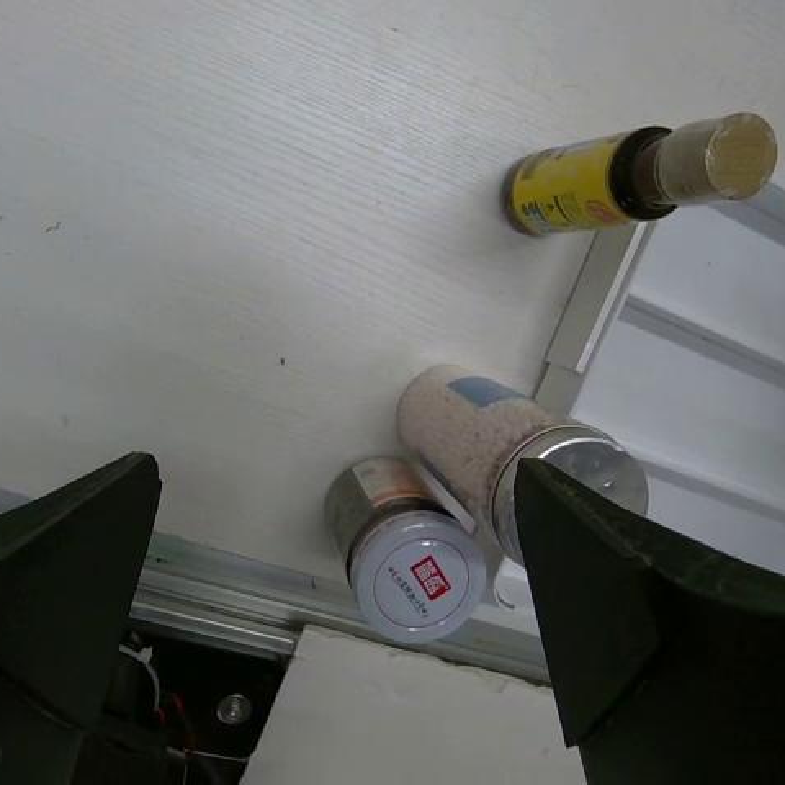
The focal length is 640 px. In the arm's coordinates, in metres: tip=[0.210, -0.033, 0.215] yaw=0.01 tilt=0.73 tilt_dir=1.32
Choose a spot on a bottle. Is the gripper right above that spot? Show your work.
Bottle: pixel (623, 179)
Going straight down, the gripper lands at: (263, 362)
Gap right in the picture ≈ 0.133 m
Gap up in the picture ≈ 0.083 m
Picture right, in the arm's axes = (cos(yaw), sin(yaw)) = (cos(0.01), sin(0.01)) = (1.000, 0.010)
Picture up, in the arm's axes = (-sin(yaw), cos(yaw)) = (-0.010, 1.000)
Move = gap right × picture right + gap up × picture up = 0.133 × (1.000, 0.010) + 0.083 × (-0.010, 1.000) = (0.132, 0.084) m
Goal = tip + move = (0.210, -0.033) + (0.132, 0.084) = (0.342, 0.051) m
Distance to move = √(0.132² + 0.084²) = 0.156 m
Lined up (within 0.02 m)? 0.156 ≥ 0.02, so no
